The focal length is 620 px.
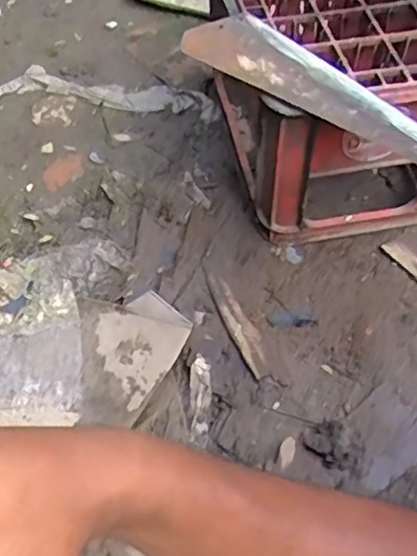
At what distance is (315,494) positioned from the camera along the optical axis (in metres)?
0.352

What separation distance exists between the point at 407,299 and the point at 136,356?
367 millimetres

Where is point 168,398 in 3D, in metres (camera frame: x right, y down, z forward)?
(-0.048, 0.147, 0.764)

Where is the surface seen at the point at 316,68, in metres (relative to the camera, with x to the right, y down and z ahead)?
(0.126, -0.246, 0.727)

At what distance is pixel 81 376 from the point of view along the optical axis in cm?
77.5

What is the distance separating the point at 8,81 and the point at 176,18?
33.7 cm

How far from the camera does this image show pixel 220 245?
89.7cm

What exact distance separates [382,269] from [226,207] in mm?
247

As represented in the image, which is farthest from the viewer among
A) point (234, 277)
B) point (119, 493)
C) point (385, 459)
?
point (234, 277)

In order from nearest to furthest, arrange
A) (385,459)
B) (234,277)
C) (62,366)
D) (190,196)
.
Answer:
(385,459), (62,366), (234,277), (190,196)

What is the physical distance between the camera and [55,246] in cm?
90.3

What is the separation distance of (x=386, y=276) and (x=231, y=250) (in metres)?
0.219

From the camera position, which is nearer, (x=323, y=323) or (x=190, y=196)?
(x=323, y=323)

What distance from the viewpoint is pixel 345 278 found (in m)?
0.861

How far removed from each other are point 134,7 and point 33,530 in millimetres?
1160

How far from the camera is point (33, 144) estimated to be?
1012mm

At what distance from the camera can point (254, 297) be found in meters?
0.836

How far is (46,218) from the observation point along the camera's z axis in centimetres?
93.7

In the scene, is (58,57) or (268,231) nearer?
(268,231)

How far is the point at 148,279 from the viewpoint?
0.873 m

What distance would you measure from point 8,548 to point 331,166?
64.8 centimetres

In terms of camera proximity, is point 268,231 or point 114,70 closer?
point 268,231

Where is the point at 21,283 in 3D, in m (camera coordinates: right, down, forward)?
(-0.254, 0.008, 0.857)
